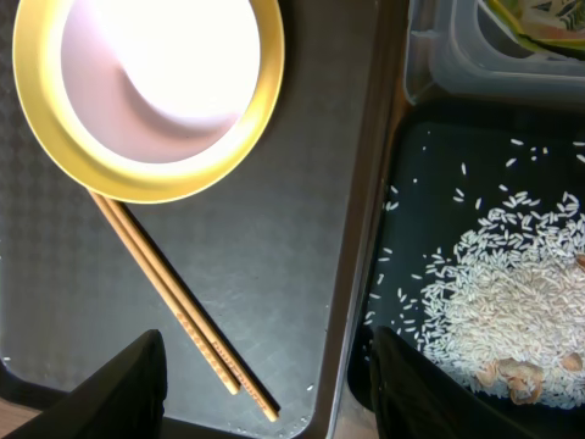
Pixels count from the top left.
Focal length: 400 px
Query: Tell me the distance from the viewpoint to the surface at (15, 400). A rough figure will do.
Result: Estimated at 12 inches.
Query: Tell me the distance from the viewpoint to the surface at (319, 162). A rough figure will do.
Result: Estimated at 10 inches.
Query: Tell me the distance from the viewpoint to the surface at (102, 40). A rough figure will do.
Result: Estimated at 10 inches.
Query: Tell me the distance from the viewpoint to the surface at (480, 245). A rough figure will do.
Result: Estimated at 10 inches.
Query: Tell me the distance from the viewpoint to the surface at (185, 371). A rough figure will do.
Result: Estimated at 12 inches.
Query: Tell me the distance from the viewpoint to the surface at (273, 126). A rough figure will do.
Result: Estimated at 10 inches.
